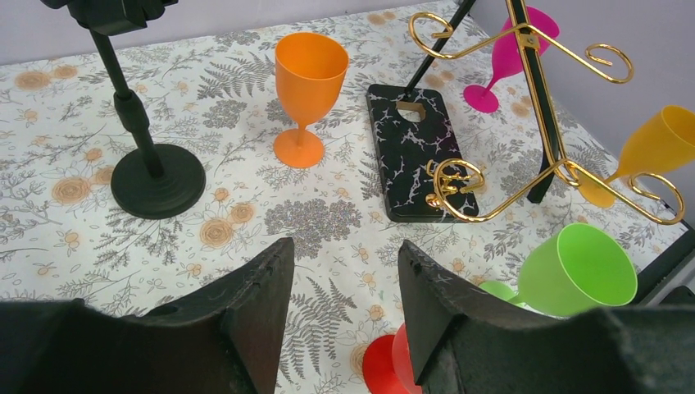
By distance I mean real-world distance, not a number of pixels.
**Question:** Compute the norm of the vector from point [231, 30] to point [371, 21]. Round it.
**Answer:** 29 centimetres.

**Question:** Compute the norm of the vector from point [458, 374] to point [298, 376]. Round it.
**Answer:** 36 centimetres.

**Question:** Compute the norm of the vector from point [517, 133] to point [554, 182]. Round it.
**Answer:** 11 centimetres.

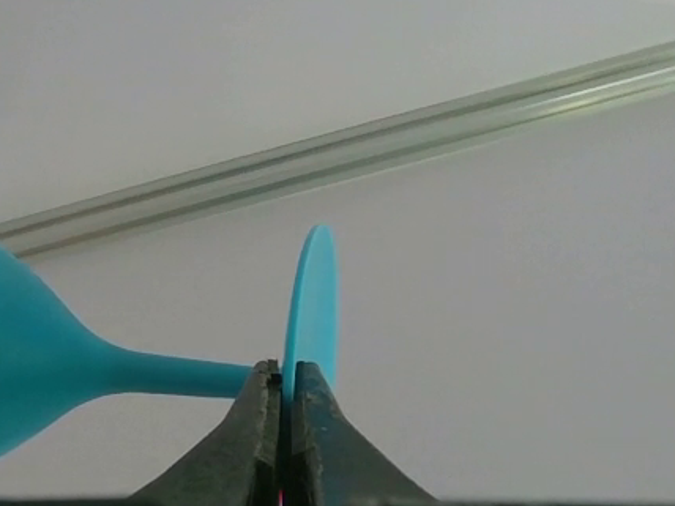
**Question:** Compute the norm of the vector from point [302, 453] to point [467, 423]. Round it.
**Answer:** 40 centimetres.

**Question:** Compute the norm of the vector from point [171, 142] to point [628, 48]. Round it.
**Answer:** 39 centimetres.

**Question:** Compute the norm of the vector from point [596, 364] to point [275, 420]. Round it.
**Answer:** 43 centimetres.

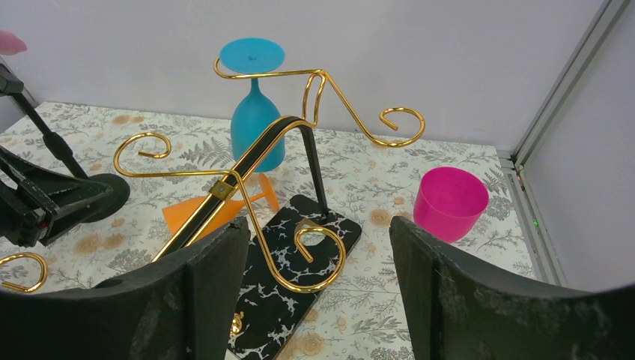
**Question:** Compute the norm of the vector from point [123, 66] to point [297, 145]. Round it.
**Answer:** 42 centimetres.

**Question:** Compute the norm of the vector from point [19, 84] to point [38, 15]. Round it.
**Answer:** 38 centimetres.

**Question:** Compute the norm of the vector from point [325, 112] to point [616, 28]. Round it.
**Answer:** 50 centimetres.

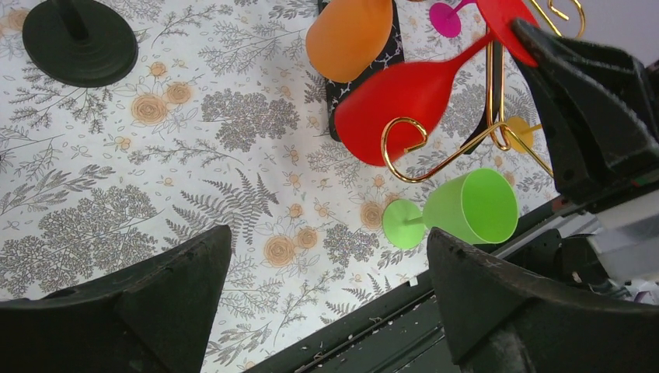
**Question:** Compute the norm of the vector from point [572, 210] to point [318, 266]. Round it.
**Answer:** 30 centimetres.

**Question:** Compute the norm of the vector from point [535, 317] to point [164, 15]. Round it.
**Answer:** 52 centimetres.

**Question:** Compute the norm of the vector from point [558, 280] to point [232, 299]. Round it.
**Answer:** 47 centimetres.

